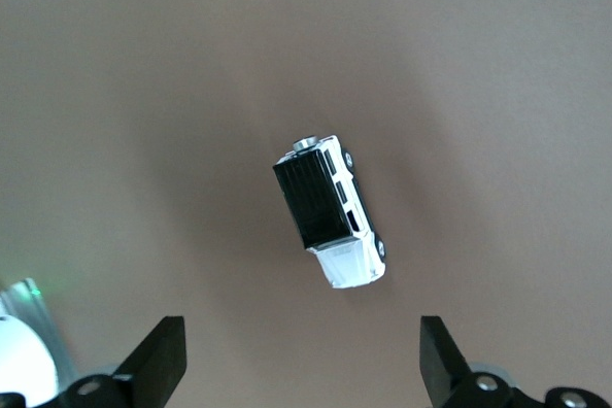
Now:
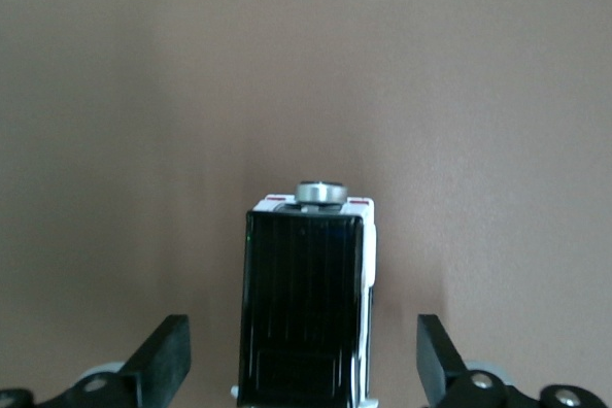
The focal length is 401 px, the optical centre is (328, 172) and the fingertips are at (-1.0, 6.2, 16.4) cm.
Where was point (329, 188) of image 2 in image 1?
[307, 140]
